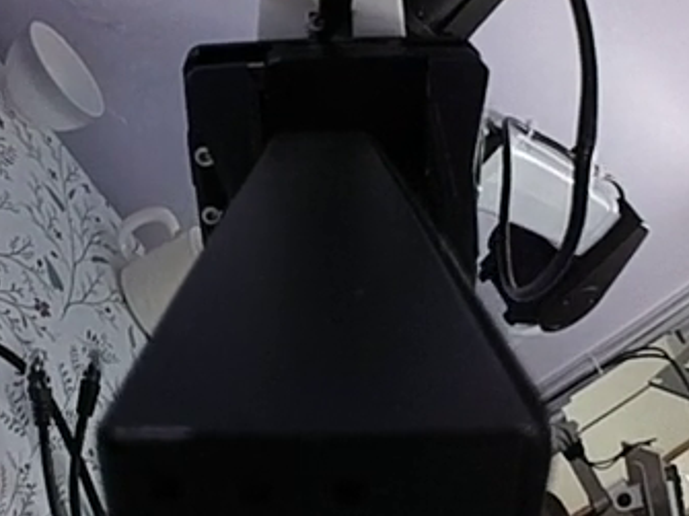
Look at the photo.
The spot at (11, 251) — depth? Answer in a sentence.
I'd say 19.4 inches.
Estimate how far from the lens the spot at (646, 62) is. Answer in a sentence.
That's 32.7 inches.
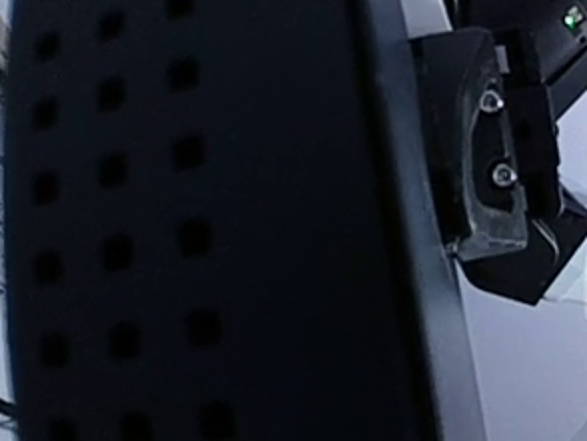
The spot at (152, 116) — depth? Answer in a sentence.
I'd say 1.5 inches.
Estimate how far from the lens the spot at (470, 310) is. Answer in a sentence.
That's 30.8 inches.
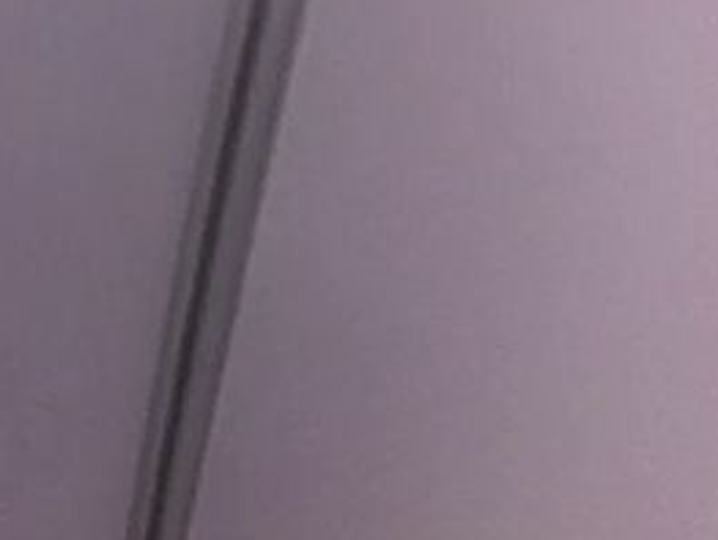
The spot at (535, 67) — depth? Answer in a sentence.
I'd say 17.8 inches.
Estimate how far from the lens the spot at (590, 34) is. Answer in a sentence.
That's 17.4 inches.
